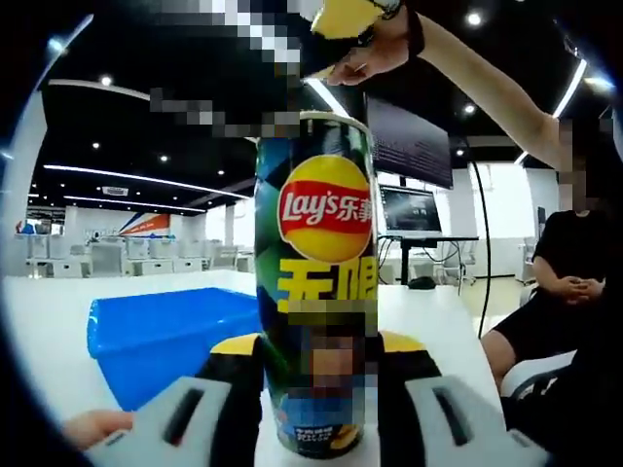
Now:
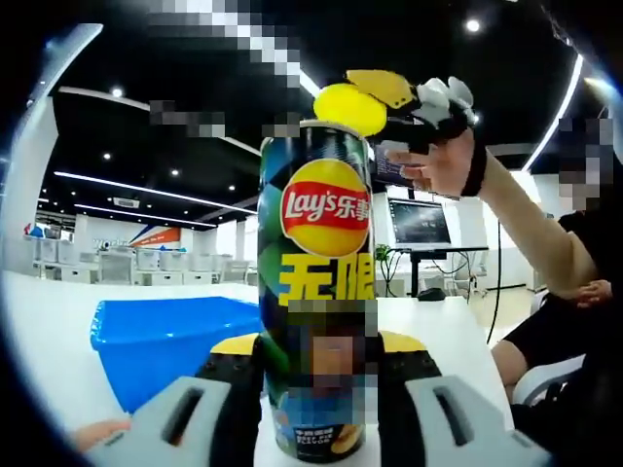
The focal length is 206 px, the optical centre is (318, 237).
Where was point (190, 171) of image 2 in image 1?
[179, 157]
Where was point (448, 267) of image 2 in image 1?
[438, 255]
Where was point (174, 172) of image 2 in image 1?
[163, 158]
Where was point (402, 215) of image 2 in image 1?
[393, 202]
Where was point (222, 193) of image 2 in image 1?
[211, 177]
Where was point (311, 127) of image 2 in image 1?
[312, 119]
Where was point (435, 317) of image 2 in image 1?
[426, 305]
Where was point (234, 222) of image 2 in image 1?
[223, 206]
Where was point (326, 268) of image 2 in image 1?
[327, 274]
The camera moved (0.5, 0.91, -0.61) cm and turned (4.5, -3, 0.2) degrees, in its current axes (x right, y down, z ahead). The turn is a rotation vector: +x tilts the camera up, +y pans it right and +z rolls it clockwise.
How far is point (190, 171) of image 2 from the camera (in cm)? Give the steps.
Same point in image 1: (179, 157)
Lens distortion: too large to triangulate
Depth by eye ≈ 361.1 cm
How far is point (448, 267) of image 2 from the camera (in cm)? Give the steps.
Same point in image 1: (438, 255)
Lens distortion: too large to triangulate
Depth by eye ≈ 307.8 cm
